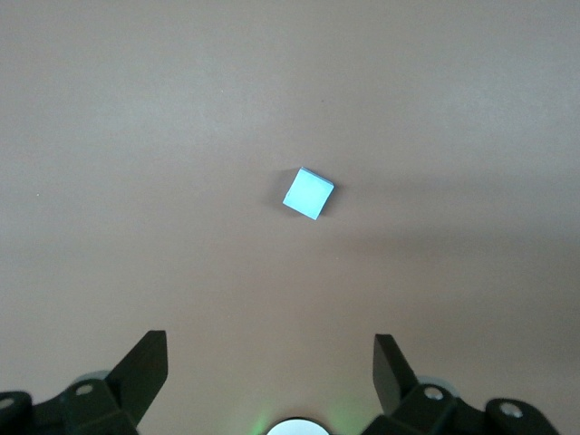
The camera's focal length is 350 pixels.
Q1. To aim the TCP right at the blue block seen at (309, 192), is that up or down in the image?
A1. up

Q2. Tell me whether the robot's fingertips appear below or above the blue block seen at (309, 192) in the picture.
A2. below

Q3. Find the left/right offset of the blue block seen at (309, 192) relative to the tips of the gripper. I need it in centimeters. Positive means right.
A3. 3.6

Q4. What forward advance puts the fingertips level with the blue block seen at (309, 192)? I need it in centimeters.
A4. 39.7

